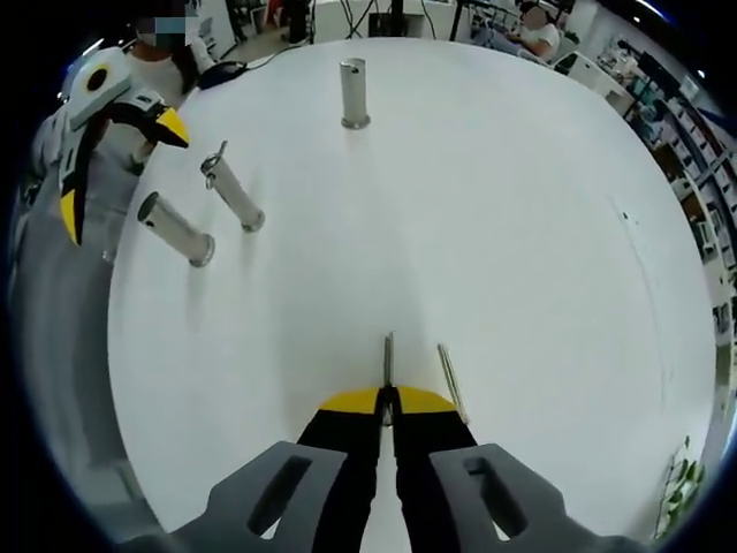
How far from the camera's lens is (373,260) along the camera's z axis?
0.479ft

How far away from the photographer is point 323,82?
0.726ft

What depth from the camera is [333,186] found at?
164 millimetres

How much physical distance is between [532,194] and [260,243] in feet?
0.712

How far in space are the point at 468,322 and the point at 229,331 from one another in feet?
0.478

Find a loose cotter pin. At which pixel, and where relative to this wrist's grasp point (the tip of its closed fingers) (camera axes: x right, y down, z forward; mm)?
(388, 373), offset (0, -11, 0)

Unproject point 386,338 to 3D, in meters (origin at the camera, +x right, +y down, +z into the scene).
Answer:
(0.003, 0.032, 0.132)

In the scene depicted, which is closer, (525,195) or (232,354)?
(232,354)

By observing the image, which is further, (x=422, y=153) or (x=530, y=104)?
(x=530, y=104)

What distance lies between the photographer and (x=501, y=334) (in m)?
0.133

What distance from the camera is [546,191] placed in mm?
173

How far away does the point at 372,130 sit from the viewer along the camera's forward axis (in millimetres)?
186

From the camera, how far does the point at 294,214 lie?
0.510 ft

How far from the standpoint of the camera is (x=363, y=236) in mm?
151

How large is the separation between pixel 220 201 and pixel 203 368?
5.07 inches

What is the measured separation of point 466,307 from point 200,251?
18.0 cm

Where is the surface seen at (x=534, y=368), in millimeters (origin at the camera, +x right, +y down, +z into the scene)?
(99, 56, 126)

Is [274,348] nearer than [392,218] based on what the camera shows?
Yes
